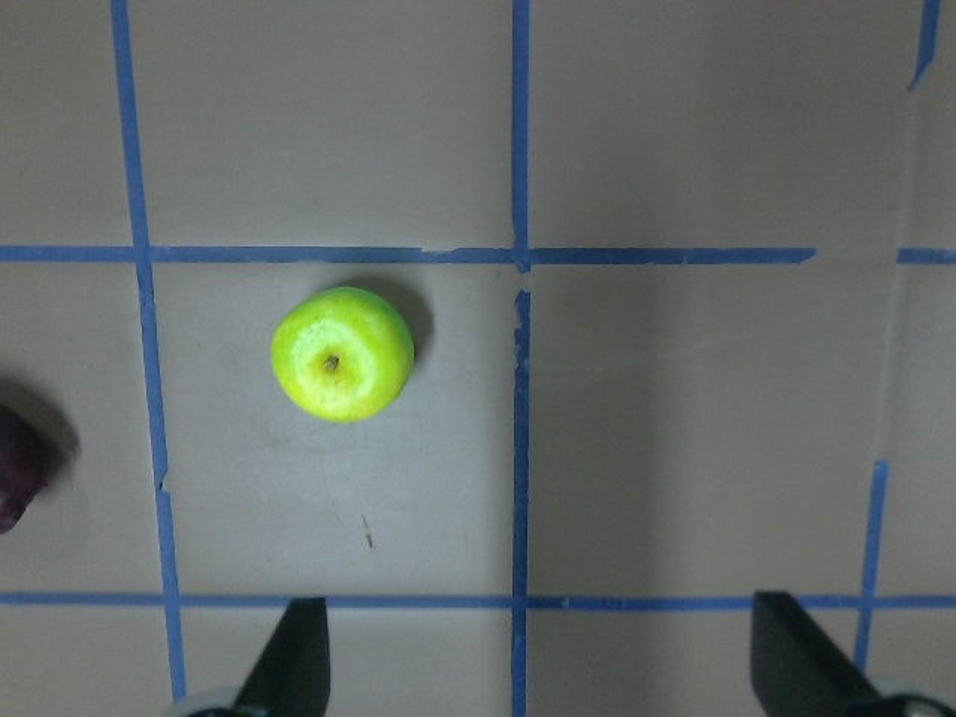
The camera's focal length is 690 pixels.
Q1. Please give the horizontal and the vertical move that line up the jaws with the green apple. [millimeters]
A1. Left by 91 mm, up by 38 mm

Q2. Is the gripper going to be short of the green apple even after moving 400 mm in the direction it points?
A2. No

